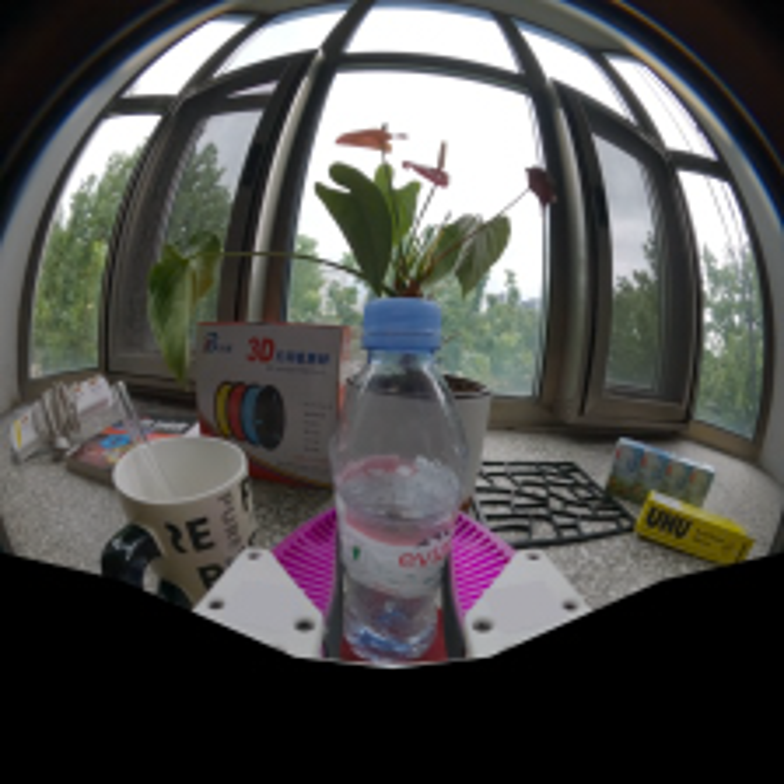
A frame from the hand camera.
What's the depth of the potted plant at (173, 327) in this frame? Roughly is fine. 31 centimetres
